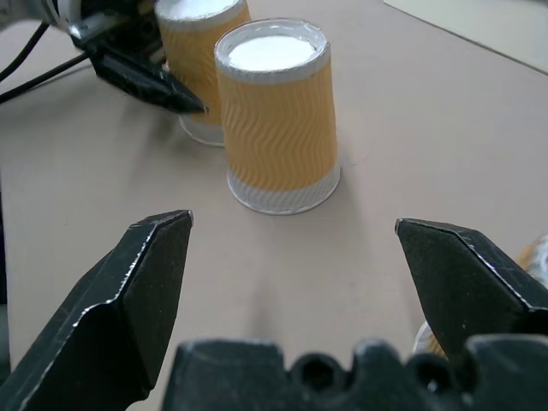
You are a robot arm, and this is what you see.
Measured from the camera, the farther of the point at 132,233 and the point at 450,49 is the point at 450,49.
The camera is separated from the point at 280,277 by seventeen centimetres.
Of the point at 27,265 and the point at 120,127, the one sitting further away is the point at 120,127.
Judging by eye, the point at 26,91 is thirty-two centimetres from the camera.
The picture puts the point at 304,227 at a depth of nineteen centimetres.
